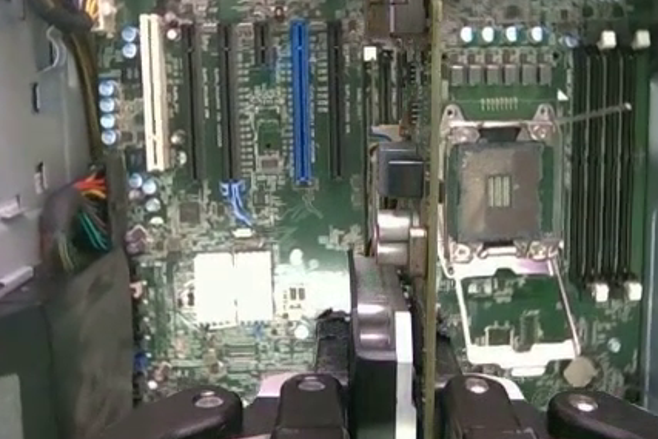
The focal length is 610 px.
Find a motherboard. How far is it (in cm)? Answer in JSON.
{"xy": [256, 114], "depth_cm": 35.0}
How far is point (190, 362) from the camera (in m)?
0.36
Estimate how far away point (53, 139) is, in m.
0.30
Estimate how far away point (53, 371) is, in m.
0.24
